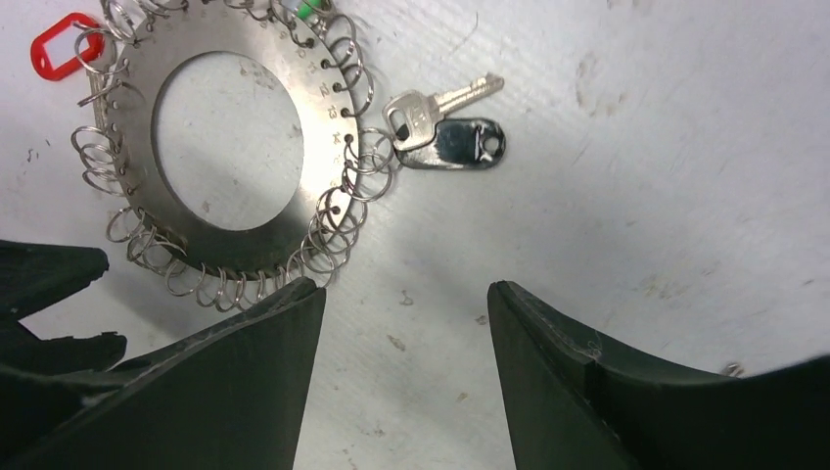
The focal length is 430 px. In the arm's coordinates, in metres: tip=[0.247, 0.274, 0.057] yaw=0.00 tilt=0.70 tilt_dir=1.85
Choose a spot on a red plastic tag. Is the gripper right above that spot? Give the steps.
Red plastic tag: at (53, 72)
Going straight down, the gripper lands at: (430, 250)
Error right in the image ≈ -0.205 m
Error up in the image ≈ 0.086 m
Image right, in the arm's axes = (cos(yaw), sin(yaw)) = (cos(0.00), sin(0.00)) = (1.000, 0.000)
Image up, in the arm's axes = (-sin(yaw), cos(yaw)) = (0.000, 1.000)
Move = error right * image right + error up * image up = -0.205 * (1.000, 0.000) + 0.086 * (0.000, 1.000) = (-0.205, 0.086) m
Goal = tip + move = (0.247, 0.274) + (-0.205, 0.086) = (0.042, 0.360) m
Distance to move = sqrt((-0.205)^2 + 0.086^2) = 0.222 m
Lined up (within 0.02 m)? 0.222 >= 0.02, so no
